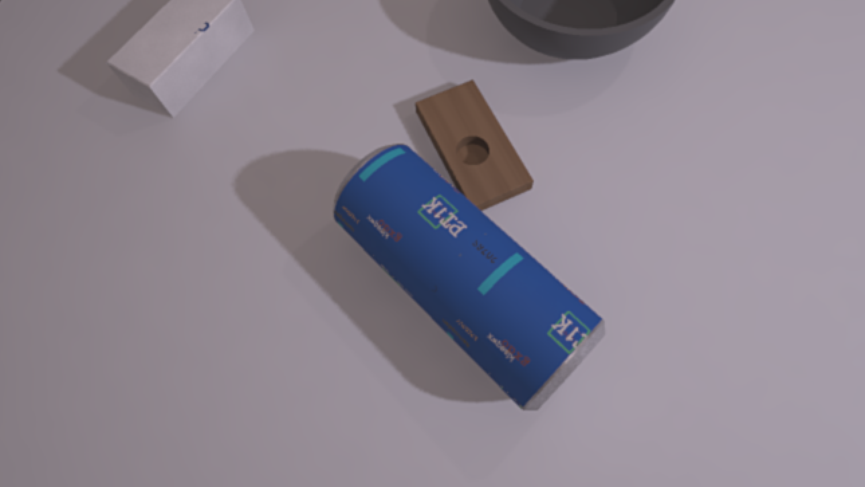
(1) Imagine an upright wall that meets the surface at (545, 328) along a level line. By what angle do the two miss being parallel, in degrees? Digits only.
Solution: 89
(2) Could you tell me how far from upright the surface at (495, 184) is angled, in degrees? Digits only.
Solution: 90
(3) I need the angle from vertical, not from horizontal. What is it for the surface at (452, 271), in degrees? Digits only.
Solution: 68
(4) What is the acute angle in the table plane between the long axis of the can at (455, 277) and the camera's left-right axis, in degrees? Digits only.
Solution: 46
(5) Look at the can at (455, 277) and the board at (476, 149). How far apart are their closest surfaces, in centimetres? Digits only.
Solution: 0.9
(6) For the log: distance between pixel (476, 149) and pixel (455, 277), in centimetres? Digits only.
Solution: 10.4
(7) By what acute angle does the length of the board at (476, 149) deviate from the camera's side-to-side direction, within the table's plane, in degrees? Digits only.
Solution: 66
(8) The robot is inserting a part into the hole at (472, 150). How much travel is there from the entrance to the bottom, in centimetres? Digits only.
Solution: 0.9
